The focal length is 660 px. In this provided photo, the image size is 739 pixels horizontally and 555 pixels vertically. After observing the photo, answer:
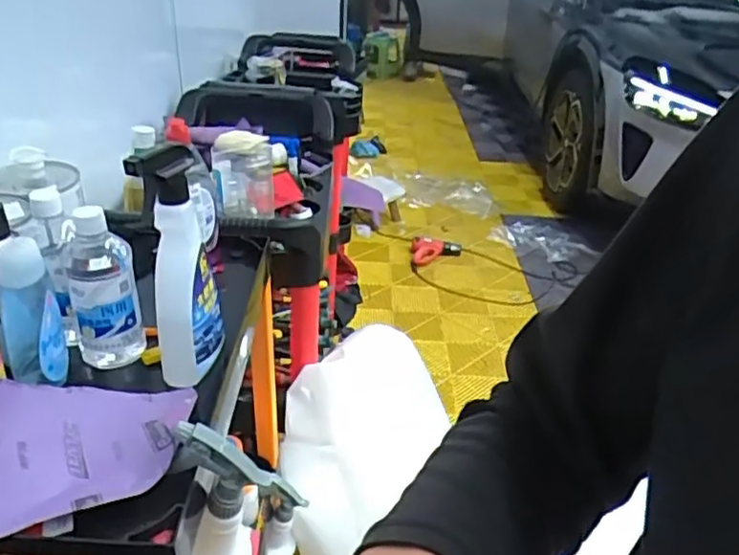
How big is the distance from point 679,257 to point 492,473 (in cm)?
13.6

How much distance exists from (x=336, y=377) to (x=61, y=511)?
79.7 centimetres

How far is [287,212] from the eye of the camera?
1.328 metres

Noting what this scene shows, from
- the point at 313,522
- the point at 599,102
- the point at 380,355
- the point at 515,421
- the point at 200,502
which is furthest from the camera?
the point at 599,102

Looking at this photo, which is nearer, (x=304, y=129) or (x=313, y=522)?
(x=313, y=522)

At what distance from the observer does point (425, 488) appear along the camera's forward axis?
12.49 inches

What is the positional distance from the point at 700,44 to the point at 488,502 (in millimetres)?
2674

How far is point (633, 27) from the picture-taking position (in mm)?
2554

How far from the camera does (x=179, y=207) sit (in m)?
0.636

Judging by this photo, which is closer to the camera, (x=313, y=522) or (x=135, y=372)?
(x=135, y=372)

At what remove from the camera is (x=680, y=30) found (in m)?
2.539

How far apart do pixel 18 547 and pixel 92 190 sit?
0.954 metres

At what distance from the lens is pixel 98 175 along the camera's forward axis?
4.346ft

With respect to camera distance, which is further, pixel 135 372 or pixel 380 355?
pixel 380 355

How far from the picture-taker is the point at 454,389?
7.518 ft

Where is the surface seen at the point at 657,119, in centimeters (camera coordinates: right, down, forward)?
(106.4, -58.5, 243.0)

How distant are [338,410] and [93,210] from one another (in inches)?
30.29

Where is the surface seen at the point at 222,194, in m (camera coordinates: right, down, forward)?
(-0.254, -0.142, 1.132)

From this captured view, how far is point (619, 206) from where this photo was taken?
269.4cm

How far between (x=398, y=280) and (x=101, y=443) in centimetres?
222.1

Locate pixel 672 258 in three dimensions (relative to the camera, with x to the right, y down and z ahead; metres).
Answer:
(0.130, -0.008, 0.283)

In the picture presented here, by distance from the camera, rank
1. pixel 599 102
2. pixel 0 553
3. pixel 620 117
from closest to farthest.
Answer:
pixel 0 553, pixel 620 117, pixel 599 102

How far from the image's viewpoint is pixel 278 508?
3.590 ft
